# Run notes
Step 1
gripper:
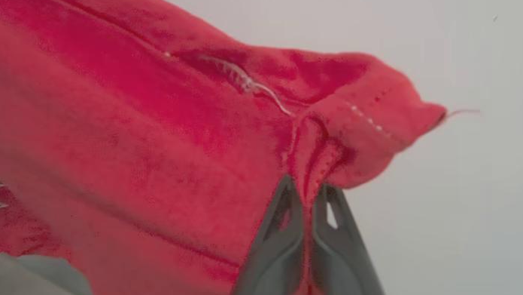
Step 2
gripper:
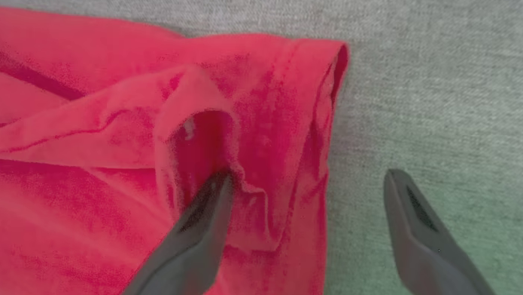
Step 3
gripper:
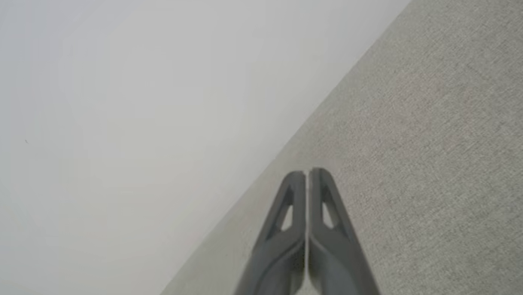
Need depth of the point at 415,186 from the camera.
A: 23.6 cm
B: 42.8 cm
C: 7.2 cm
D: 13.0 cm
A: 23.6 cm
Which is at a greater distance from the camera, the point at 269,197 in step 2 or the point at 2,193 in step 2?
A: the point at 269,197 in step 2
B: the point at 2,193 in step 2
B: the point at 2,193 in step 2
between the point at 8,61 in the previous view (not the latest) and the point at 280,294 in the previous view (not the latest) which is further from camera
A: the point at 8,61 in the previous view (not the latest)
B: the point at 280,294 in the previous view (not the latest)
A: the point at 8,61 in the previous view (not the latest)
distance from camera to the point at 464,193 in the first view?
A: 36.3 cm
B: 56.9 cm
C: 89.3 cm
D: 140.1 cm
A: 36.3 cm
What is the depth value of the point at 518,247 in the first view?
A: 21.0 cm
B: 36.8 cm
B: 36.8 cm
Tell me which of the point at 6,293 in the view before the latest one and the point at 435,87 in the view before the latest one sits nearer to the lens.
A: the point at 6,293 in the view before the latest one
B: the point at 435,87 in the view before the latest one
B: the point at 435,87 in the view before the latest one
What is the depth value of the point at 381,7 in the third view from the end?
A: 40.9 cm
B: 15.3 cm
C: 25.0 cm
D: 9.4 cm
A: 40.9 cm
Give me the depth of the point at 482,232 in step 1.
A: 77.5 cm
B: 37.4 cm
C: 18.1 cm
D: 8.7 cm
B: 37.4 cm
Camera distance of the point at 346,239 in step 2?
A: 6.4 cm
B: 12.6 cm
B: 12.6 cm
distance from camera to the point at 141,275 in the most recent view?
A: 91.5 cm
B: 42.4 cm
A: 91.5 cm
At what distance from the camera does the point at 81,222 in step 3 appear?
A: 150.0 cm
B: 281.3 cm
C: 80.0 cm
C: 80.0 cm
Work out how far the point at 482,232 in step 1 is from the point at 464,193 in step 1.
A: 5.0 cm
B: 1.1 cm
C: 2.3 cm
A: 5.0 cm
